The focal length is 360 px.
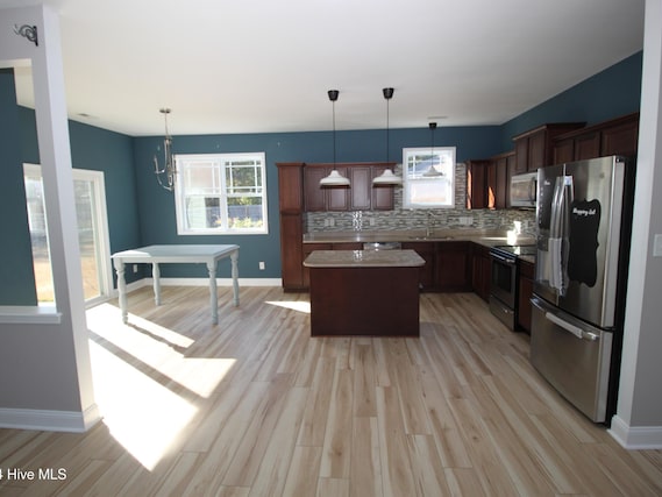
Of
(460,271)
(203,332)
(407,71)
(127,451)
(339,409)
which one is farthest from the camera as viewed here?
(460,271)

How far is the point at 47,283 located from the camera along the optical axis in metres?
4.65

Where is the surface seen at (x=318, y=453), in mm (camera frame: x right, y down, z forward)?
(-73, 1166, 2043)

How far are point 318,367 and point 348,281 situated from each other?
948 millimetres

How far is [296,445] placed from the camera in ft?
6.94

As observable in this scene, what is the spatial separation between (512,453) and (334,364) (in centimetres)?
152

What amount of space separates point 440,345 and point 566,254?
60.4 inches

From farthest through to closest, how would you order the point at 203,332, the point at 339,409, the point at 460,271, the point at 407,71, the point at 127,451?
the point at 460,271 > the point at 203,332 > the point at 407,71 > the point at 339,409 > the point at 127,451

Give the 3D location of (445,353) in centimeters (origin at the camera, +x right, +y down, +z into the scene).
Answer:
(107, 98, 336)

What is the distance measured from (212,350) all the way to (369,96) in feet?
10.4

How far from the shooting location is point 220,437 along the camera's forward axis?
2.20 meters

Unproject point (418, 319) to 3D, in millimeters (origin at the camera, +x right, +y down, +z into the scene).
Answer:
(900, 732, 3695)

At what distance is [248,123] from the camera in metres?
5.32

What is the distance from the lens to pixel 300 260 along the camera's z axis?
18.7ft

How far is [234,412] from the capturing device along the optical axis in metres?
2.47

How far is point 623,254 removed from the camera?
2.09m

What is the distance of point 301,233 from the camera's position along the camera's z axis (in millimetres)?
5678

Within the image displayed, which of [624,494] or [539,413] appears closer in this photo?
[624,494]

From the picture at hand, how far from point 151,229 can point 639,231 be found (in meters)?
6.52

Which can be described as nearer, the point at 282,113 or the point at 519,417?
the point at 519,417

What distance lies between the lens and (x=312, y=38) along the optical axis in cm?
259

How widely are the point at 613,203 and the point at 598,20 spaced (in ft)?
4.31

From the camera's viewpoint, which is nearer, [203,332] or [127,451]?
[127,451]
